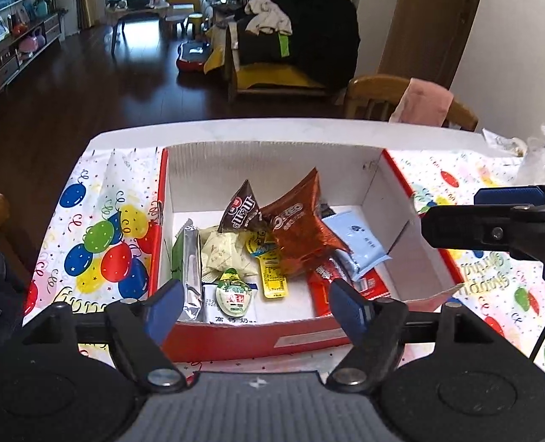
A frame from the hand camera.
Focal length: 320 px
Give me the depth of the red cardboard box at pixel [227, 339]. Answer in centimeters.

23.2

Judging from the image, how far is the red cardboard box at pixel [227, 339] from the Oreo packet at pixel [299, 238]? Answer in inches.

5.3

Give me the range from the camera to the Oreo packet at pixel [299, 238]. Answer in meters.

0.324

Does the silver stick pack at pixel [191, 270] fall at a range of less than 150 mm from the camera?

No.

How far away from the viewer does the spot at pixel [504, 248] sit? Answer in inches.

3.8

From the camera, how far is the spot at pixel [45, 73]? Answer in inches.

89.6

